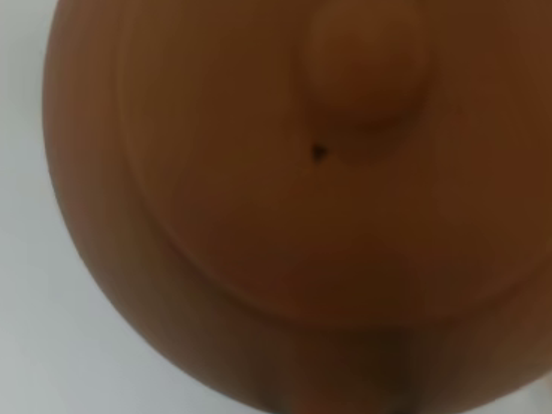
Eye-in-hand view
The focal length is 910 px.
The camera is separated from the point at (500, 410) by 8.6 inches.
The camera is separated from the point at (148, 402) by 9.7 inches.
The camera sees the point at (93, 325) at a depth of 9.6 inches.
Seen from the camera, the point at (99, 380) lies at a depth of 9.9 inches.
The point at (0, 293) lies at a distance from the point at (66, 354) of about 1.0 inches.
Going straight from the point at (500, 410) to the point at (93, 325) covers 4.2 inches.
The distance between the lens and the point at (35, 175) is 9.2 inches.
